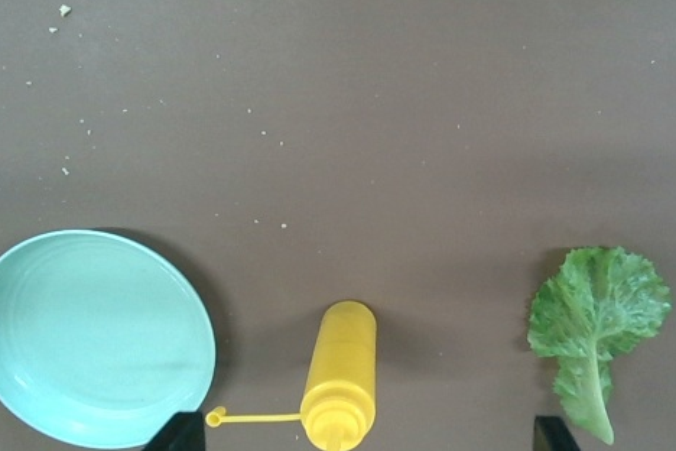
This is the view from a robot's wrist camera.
Lateral offset direction of the mint-green plate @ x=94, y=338 relative to the TCP: left or right?
Answer:
Looks like left.
The green lettuce leaf: left or right of the hand?
Answer:
Going by the photo, right.
distance from camera to the mint-green plate?
Answer:
Approximately 478 mm.
Ignoring left-right and up-down, how far ahead of the fingers along the gripper's pointing direction is the green lettuce leaf?
Answer:
Approx. 298 mm.
